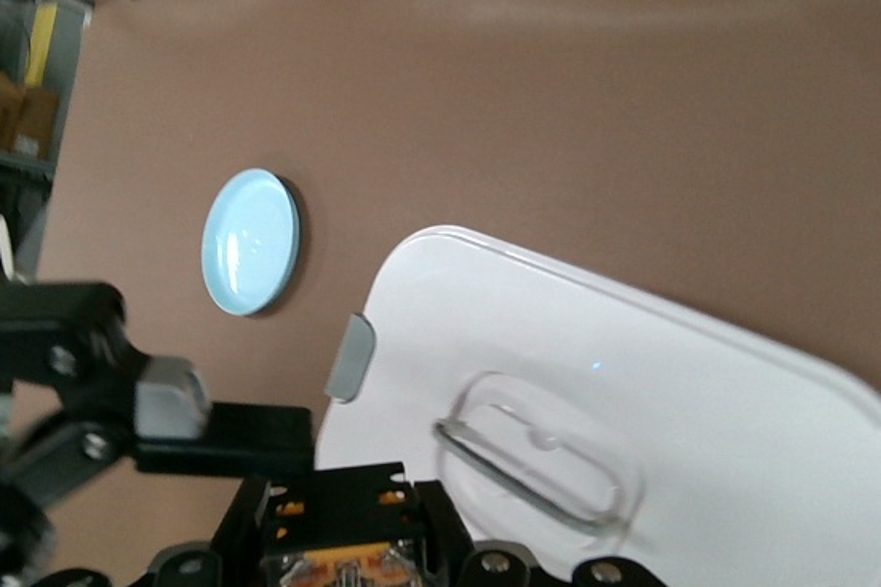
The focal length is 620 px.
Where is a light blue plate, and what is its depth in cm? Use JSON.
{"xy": [251, 226], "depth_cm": 78.4}
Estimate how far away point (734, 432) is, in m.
0.29
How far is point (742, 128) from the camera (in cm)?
44.5
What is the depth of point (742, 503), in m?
0.29
